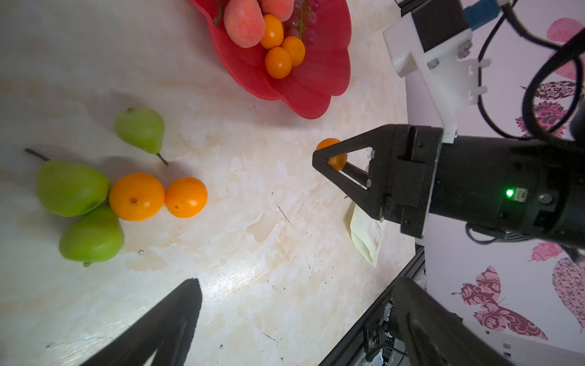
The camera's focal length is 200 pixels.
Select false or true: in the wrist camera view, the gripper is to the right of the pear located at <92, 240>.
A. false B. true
B
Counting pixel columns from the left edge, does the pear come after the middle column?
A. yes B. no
B
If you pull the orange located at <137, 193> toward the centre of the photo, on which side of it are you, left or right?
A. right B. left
A
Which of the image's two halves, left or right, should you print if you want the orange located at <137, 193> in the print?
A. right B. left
B
